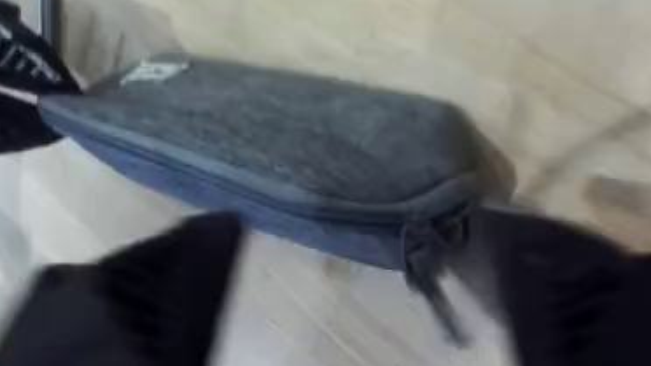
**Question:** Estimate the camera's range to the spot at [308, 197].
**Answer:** Around 24 cm.

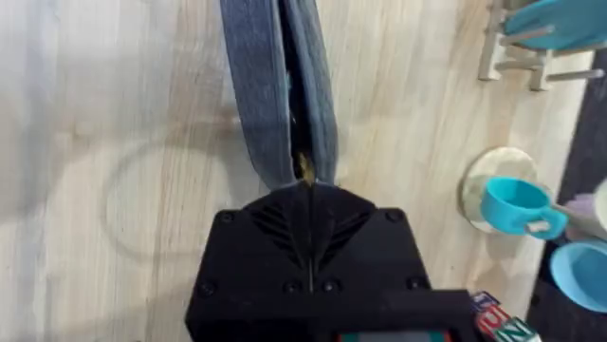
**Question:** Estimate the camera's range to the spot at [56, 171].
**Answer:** Around 31 cm.

